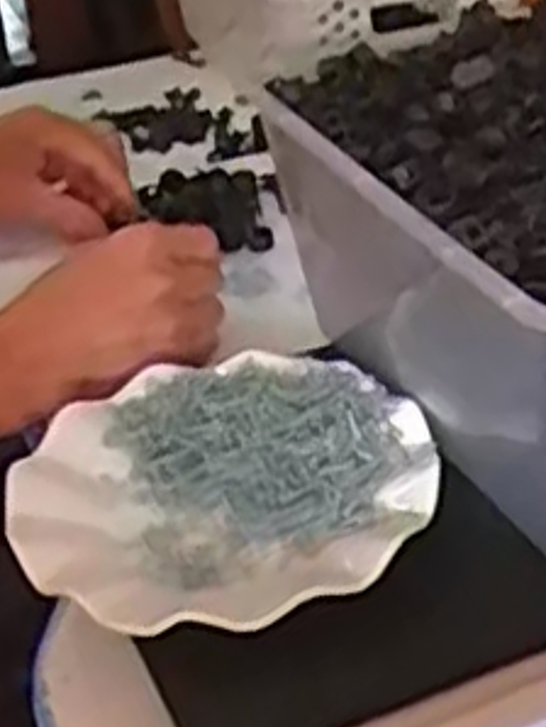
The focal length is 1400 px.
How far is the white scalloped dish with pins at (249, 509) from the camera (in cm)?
61.9
